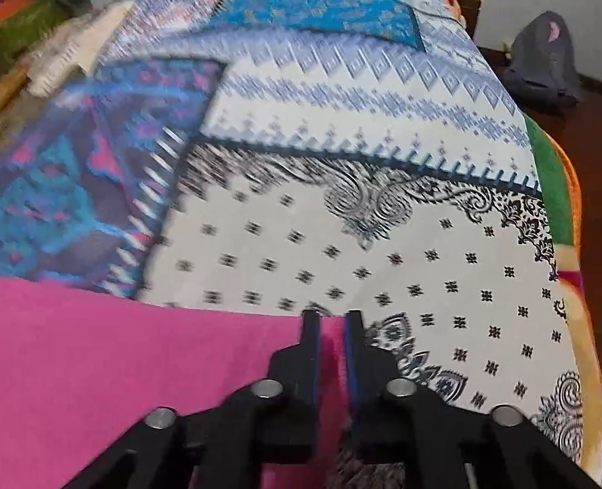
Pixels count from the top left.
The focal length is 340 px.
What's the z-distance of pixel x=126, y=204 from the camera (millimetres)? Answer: 184 mm.
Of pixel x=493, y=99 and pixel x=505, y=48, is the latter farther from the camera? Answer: Yep.
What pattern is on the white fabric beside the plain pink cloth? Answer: Black paisley, bandana-style print
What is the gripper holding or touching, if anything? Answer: The gripper's fingers are at the edge of a plain pink cloth, and they appear to be holding or touching it.
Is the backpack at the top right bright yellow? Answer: No, the backpack at the top right is dark grey.
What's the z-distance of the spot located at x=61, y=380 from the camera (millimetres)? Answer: 124 mm.
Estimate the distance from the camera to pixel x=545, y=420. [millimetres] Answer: 115 mm.
